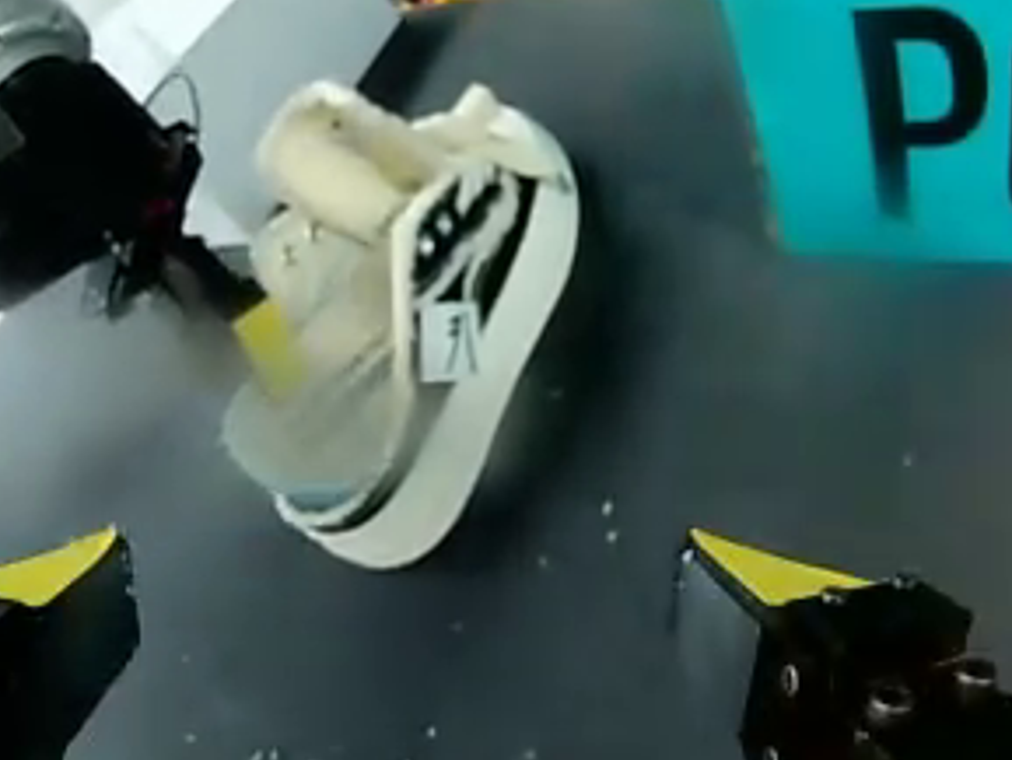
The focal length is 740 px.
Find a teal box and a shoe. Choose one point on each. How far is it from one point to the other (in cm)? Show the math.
Teal box: at (961, 89), depth ≈ 19.6 cm
Shoe: at (418, 253), depth ≈ 30.0 cm
Difference in the image plane ≈ 19.3 cm
Depth difference = 30.0 - 19.6 = 10.4 cm
Straight-line distance = √(difference in the image plane² + depth difference²) = √(19.3² + 10.4²) = 21.9 cm
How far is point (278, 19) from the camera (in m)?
0.568
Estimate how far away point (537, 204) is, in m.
0.355
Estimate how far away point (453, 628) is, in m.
0.280
